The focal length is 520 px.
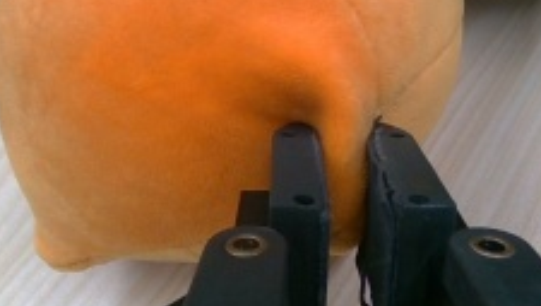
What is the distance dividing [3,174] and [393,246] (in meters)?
0.188

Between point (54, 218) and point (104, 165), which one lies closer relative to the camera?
point (104, 165)

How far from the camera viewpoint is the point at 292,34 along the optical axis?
0.093 meters

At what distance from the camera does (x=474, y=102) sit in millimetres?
186

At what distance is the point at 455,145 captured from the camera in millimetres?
178

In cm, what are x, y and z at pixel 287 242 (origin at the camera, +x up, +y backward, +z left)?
(-1.3, -7.7, -0.3)

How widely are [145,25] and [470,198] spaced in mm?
118

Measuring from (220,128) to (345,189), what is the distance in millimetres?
26

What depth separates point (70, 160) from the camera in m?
0.111

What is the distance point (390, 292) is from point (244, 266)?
26mm

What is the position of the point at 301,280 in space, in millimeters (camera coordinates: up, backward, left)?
(-19, -79, -5)

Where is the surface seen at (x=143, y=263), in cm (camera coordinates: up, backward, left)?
(-3.7, -17.9, 4.3)

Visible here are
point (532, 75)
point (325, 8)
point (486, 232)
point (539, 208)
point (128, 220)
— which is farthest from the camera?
point (532, 75)

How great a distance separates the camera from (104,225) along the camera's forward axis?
4.88 inches

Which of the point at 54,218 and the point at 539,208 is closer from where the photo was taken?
the point at 54,218

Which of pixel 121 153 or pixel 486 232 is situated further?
pixel 121 153

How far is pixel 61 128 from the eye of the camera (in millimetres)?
106

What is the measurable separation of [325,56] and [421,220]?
0.113 ft

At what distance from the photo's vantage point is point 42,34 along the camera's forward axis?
0.326 feet

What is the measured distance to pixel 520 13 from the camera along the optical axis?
0.205m

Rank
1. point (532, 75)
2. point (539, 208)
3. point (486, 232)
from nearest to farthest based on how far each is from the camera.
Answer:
point (486, 232), point (539, 208), point (532, 75)

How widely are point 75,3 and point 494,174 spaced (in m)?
0.136

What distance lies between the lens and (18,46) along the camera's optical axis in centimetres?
10.3
